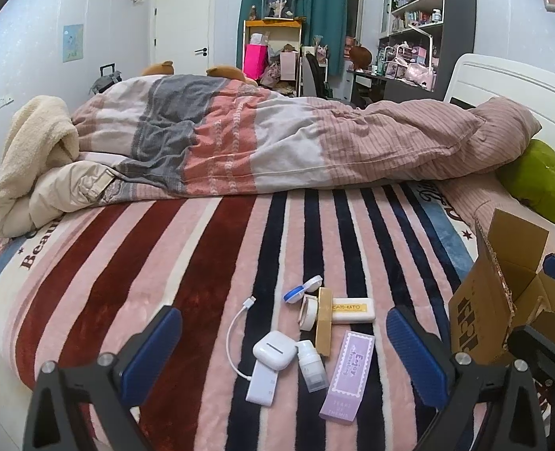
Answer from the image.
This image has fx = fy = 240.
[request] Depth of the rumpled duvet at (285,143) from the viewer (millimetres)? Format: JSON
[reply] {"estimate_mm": 500}
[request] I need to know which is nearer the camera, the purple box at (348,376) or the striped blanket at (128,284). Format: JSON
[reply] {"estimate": "purple box"}
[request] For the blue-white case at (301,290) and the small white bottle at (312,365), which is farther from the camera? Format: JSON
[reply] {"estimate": "blue-white case"}
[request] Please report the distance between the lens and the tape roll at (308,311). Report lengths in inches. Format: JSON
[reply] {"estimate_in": 10.4}
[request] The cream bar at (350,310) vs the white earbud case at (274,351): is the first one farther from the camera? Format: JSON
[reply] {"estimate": true}
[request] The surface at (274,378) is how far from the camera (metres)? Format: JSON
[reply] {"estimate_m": 0.221}
